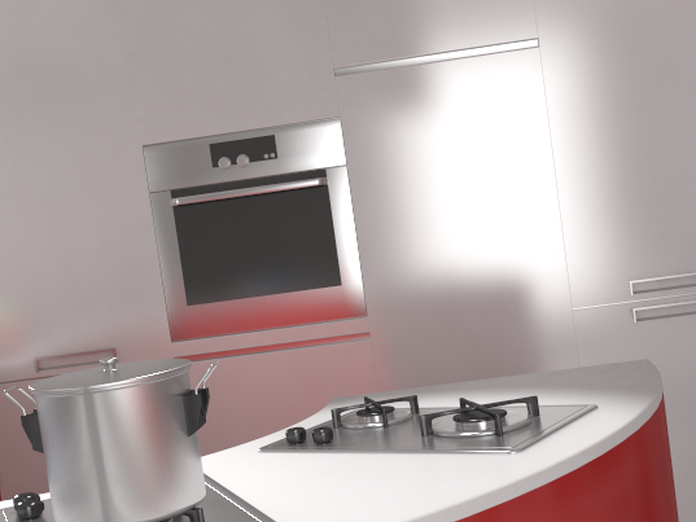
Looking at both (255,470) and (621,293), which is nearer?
(255,470)

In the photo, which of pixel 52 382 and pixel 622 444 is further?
pixel 622 444

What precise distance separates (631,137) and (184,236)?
1.35m

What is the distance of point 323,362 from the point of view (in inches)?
135

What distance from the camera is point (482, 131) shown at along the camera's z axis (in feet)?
11.1

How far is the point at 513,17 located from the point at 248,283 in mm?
1100

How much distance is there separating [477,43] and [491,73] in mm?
96

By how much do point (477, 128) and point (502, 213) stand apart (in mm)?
256

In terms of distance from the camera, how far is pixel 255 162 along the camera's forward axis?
11.2 ft

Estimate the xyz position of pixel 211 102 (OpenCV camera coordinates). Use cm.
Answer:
(-40, -47, 342)

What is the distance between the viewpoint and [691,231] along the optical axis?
3348 mm

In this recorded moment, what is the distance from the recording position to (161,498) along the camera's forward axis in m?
1.28

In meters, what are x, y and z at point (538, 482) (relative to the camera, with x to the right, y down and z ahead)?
(0.24, 0.28, 1.43)

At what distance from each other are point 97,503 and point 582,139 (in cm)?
239

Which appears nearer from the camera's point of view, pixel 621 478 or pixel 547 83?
pixel 621 478

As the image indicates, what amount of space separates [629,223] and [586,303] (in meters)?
0.26

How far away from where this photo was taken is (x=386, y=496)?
141 centimetres

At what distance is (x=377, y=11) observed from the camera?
133 inches

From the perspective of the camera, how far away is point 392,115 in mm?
3389

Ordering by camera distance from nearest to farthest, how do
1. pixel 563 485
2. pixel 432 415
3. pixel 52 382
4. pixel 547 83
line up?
pixel 52 382, pixel 563 485, pixel 432 415, pixel 547 83

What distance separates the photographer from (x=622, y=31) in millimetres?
3333

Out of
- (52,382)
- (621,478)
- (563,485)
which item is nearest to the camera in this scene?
(52,382)

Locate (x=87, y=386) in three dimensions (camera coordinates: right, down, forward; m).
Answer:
(-0.28, 0.14, 1.25)
